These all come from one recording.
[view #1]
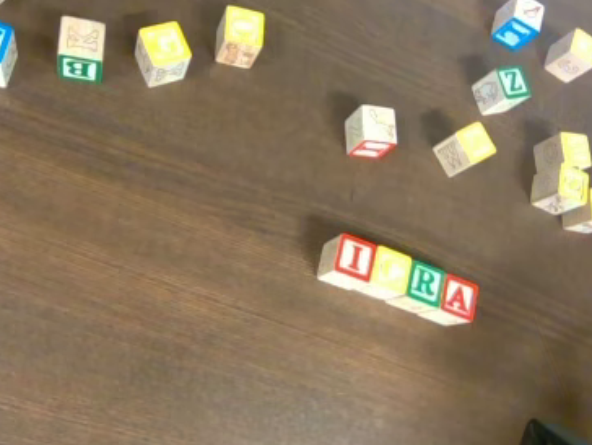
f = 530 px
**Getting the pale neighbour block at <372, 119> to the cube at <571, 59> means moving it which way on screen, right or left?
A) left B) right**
B

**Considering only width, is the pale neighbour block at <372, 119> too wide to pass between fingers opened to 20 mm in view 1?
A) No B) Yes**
B

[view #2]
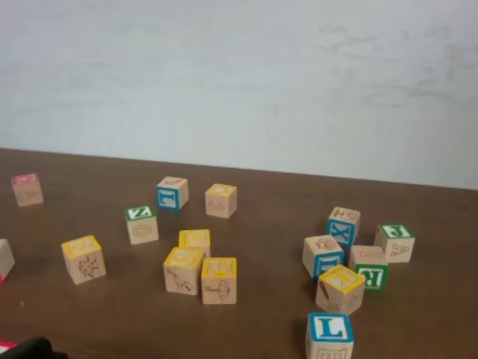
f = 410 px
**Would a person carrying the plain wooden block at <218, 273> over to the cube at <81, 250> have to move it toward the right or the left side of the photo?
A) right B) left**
B

